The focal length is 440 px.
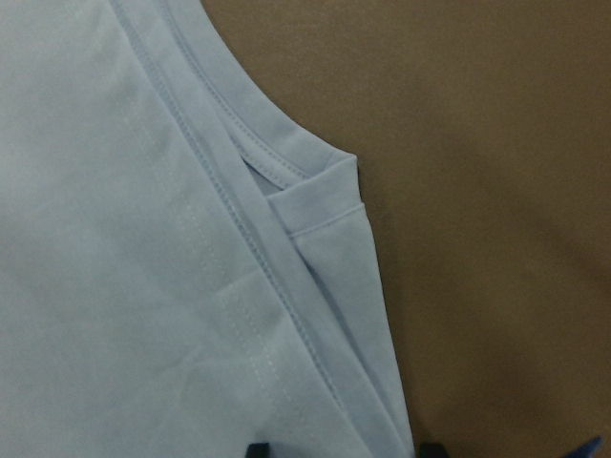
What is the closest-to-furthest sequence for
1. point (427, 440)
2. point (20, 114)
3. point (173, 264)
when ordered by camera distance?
point (427, 440) → point (173, 264) → point (20, 114)

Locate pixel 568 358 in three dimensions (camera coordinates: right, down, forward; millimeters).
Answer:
(86, 43, 145)

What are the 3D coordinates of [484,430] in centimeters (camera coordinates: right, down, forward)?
(5.9, 6.7, 14.6)

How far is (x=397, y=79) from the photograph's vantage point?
17.2 cm

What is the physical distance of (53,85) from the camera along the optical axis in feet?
0.65

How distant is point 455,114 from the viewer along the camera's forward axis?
0.544ft

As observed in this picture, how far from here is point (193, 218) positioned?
0.567 ft

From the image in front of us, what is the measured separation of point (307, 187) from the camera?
0.543ft

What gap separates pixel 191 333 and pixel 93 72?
123 millimetres

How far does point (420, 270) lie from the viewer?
158mm

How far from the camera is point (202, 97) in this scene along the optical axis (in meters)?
0.18

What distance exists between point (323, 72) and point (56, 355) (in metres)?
0.15

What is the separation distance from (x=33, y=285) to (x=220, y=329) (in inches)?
3.31

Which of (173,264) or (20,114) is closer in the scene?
(173,264)

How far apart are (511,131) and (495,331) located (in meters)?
0.07

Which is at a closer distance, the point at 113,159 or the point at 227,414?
the point at 227,414

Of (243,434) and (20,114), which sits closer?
(243,434)

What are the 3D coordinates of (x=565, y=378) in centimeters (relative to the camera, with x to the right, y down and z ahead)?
(8.5, 4.9, 14.4)

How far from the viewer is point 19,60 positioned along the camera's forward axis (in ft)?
0.67

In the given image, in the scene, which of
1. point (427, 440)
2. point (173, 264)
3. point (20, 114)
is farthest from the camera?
point (20, 114)

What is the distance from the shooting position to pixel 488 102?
16.4 centimetres

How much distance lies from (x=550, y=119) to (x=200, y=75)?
0.14m

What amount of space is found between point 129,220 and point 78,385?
67 millimetres
